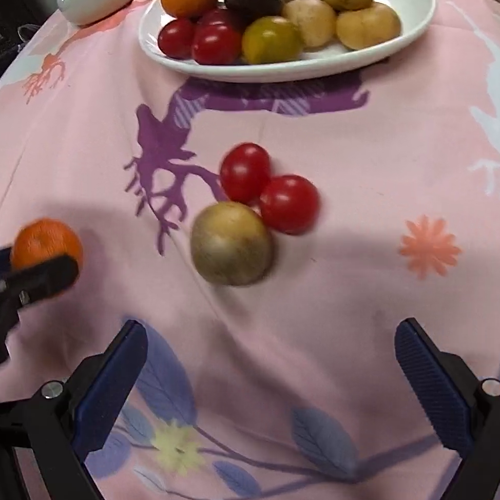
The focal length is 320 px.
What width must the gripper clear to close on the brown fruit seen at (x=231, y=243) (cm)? 4.1 cm
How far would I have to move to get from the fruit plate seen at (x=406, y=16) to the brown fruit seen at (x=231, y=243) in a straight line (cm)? 22.4 cm
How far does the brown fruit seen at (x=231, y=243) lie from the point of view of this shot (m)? 0.141 m
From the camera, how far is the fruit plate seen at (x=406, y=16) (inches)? 7.6 in
